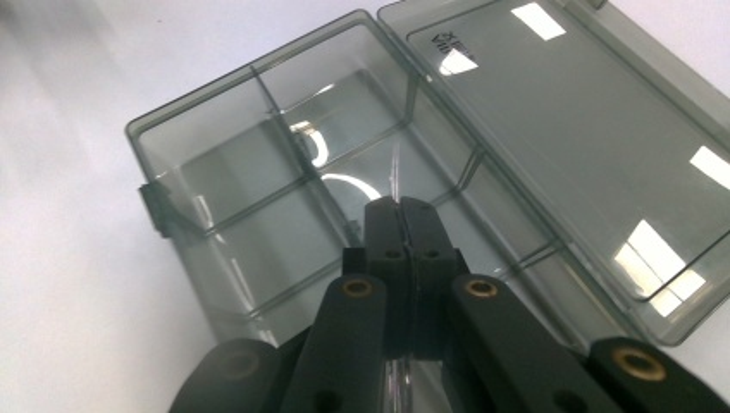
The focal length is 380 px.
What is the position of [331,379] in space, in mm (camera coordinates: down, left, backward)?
(23, 4, -50)

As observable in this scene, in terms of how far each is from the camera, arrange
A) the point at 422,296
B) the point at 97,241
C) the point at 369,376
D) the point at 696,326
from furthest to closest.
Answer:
the point at 97,241 → the point at 696,326 → the point at 422,296 → the point at 369,376

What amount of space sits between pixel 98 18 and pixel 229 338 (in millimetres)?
236

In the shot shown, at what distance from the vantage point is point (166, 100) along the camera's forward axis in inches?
8.85

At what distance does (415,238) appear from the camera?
85 millimetres

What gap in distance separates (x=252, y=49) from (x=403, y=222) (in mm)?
193

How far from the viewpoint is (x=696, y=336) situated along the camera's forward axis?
165mm

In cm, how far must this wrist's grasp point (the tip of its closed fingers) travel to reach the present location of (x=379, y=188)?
8.6

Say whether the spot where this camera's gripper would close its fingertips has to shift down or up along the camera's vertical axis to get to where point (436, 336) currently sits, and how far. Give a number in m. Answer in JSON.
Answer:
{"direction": "down", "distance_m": 0.021}

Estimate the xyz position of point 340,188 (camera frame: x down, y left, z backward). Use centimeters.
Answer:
(-0.9, 1.3, -19.8)

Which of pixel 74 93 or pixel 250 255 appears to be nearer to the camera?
pixel 250 255

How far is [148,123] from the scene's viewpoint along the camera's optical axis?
0.568 ft

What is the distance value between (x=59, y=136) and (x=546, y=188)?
27.7cm

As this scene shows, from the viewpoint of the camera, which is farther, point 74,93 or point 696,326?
point 74,93

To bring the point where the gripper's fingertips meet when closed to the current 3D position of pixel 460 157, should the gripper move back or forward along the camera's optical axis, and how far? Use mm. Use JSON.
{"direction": "forward", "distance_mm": 69}

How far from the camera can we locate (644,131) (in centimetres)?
19.9

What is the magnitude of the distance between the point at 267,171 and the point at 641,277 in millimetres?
192

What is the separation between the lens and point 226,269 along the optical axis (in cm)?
18.6

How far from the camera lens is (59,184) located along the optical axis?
0.21 m

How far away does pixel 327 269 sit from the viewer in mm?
182

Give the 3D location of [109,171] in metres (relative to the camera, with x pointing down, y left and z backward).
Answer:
(-0.020, 0.144, -0.210)

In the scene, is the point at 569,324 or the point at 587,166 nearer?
the point at 569,324

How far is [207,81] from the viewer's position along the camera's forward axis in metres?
0.23

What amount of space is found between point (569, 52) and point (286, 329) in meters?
0.22

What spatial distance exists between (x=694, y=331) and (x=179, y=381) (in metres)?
0.23

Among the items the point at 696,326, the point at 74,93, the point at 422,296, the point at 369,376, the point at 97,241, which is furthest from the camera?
the point at 74,93

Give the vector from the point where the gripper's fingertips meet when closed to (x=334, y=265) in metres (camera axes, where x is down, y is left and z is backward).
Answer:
(0.023, 0.023, -0.070)
